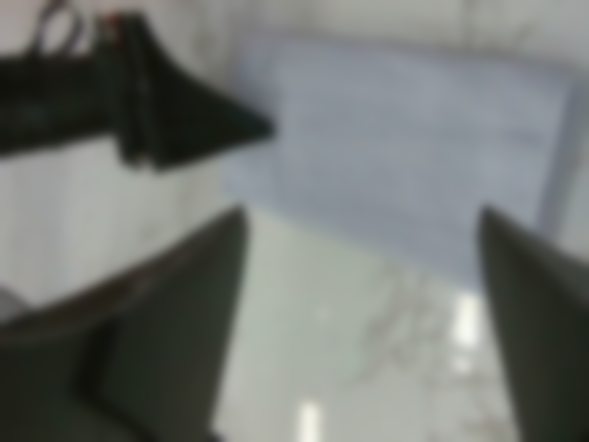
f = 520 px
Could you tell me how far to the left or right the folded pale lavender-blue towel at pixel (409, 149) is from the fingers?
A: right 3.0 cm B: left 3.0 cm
A
